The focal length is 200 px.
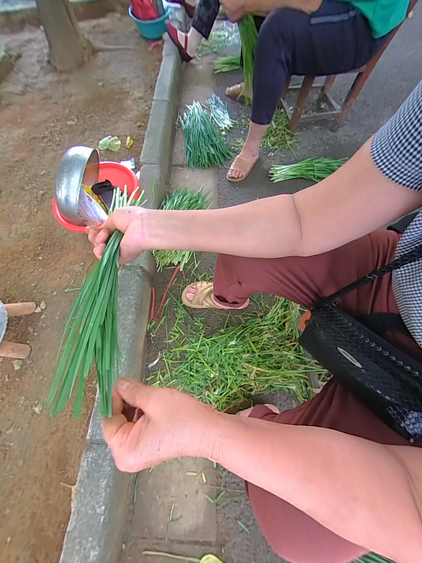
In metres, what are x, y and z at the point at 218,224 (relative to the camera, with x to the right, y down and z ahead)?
(0.010, -0.079, 0.275)

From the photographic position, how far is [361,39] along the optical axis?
71.1 centimetres

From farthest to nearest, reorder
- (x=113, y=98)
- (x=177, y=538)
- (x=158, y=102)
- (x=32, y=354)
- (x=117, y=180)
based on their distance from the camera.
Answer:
1. (x=113, y=98)
2. (x=158, y=102)
3. (x=117, y=180)
4. (x=32, y=354)
5. (x=177, y=538)

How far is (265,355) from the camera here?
2.127ft

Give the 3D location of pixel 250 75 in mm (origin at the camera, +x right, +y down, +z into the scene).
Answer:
(210, -1109, 1076)

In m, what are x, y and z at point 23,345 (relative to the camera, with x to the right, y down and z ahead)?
(-0.685, 0.235, 0.730)

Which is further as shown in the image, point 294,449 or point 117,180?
point 117,180

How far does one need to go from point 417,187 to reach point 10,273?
1.290 m

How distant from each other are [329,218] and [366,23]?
976 millimetres

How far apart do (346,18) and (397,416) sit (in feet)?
3.705

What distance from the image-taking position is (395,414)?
0.259 m

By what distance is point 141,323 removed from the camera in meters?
0.684

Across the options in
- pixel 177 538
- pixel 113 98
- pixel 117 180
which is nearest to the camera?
pixel 177 538

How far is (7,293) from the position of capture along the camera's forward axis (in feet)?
2.783

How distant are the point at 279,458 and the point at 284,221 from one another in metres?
0.265

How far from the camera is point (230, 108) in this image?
1265 mm

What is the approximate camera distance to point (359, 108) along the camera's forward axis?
1.123 meters

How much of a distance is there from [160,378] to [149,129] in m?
1.138

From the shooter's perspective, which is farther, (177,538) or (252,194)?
(252,194)

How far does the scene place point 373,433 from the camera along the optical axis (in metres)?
0.257

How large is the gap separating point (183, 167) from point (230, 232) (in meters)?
1.001

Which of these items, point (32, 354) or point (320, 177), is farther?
point (320, 177)

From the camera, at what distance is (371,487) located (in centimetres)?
18.0
